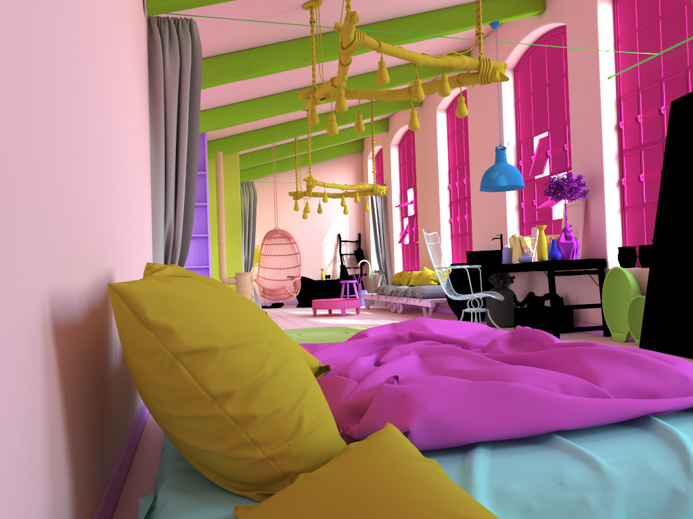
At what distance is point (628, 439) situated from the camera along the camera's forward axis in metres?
1.83

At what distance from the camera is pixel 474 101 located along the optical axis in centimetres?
914

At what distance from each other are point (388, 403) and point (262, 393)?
0.44 m

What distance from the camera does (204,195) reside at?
9207 mm

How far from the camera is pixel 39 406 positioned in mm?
1152

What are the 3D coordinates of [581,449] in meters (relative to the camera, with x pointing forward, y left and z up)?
(1.71, -0.67, -0.52)

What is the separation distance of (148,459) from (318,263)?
12.4m

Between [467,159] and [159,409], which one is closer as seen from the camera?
[159,409]

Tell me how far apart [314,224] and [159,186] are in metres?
10.6

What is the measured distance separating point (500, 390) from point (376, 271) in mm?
12430

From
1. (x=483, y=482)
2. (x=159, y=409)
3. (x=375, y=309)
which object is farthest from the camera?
(x=375, y=309)

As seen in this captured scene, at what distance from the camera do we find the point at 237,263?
11.2 meters

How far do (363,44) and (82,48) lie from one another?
2956 mm

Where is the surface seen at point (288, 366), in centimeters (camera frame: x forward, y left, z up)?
(155, 15, -26)

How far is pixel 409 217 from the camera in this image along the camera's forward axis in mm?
12663

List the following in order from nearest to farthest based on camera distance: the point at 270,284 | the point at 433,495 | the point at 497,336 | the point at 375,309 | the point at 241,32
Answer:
the point at 433,495
the point at 497,336
the point at 241,32
the point at 375,309
the point at 270,284

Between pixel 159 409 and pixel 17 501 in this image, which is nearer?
pixel 17 501

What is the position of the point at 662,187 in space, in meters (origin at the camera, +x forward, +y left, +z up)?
(5.33, -2.80, 0.70)

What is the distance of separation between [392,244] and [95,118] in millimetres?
11365

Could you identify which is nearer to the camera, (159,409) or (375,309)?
(159,409)

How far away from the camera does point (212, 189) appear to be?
11.2 meters

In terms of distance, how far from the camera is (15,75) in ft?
3.49

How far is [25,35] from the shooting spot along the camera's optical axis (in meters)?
1.14
